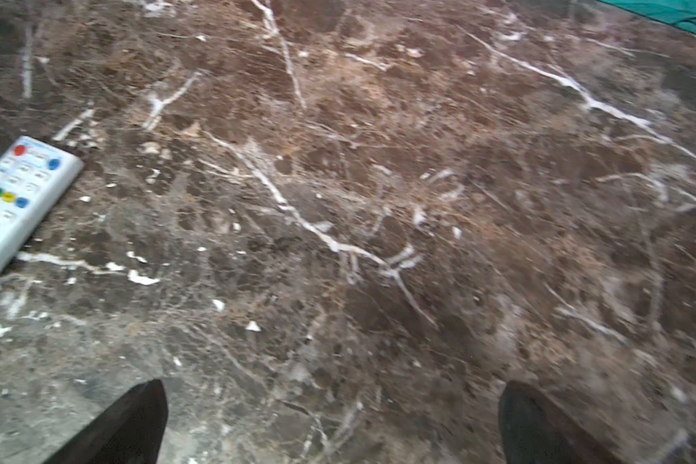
Identify the one nearer the gripper fingertips: the remote control seen at 20,185 or the marble seen at 427,183.
Answer: marble
